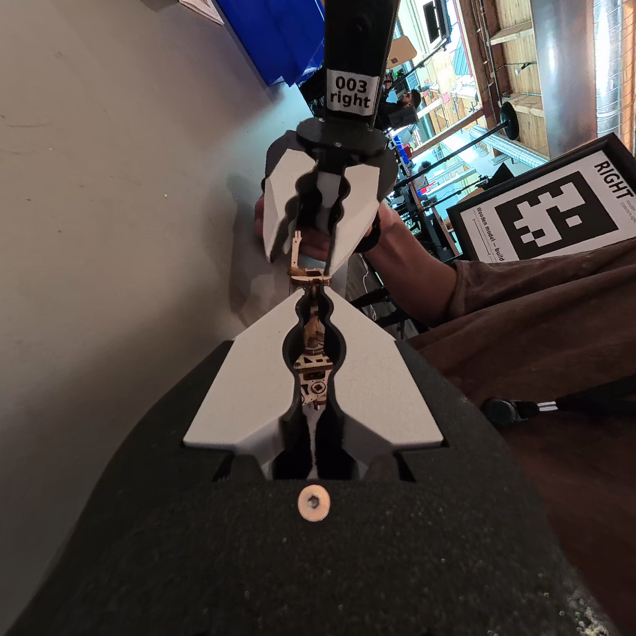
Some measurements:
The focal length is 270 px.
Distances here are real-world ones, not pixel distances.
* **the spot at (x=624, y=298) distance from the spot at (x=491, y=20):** 6.888 meters
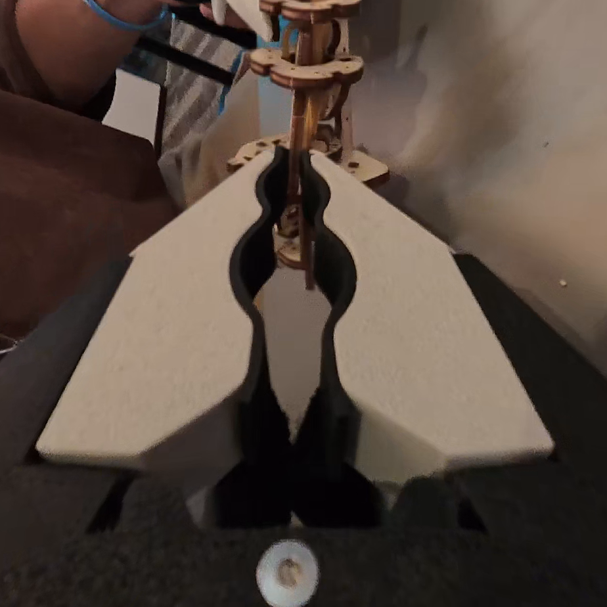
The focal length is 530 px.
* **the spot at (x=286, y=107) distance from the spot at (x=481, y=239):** 0.146 meters
